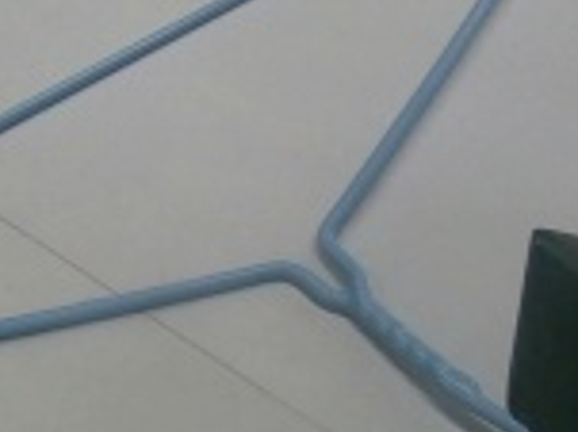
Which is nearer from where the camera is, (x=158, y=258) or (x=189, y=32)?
(x=158, y=258)

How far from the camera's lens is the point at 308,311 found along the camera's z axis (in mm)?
195

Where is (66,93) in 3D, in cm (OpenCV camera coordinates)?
(-6.9, -3.8, 25.4)

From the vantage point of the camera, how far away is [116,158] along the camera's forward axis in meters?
0.23

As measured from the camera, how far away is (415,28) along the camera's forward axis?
0.26m

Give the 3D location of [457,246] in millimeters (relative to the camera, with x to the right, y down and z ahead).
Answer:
(39, 7, 204)

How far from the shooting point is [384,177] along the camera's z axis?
0.22 m

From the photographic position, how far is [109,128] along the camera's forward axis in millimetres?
242

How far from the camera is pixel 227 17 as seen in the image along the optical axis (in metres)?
0.27

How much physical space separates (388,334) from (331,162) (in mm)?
57

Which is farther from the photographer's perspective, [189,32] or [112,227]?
[189,32]

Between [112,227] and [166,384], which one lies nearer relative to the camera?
[166,384]

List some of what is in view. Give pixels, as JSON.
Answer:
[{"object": "hanger", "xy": [162, 151]}]

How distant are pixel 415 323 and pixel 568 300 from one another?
0.10m

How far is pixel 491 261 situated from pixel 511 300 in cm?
1.1

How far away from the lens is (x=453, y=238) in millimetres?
206

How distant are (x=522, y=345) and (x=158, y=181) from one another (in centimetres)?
14.0

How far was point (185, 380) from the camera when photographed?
185mm
